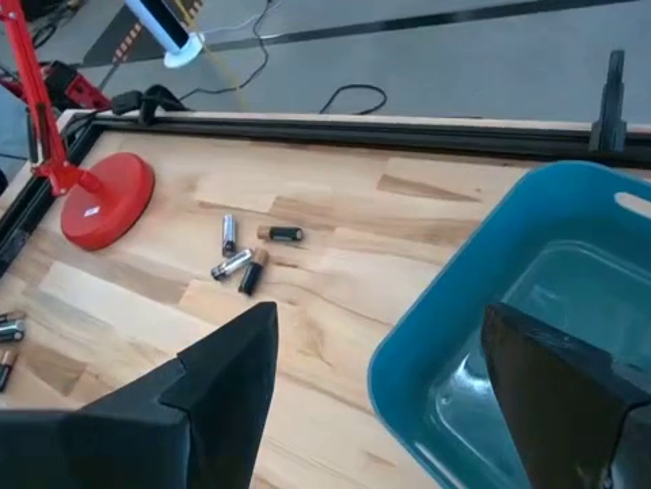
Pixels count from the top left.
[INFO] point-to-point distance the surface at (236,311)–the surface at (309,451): 6 inches
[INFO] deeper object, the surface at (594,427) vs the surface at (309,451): the surface at (309,451)
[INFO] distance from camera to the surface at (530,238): 13 inches
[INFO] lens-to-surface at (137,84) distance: 94 inches
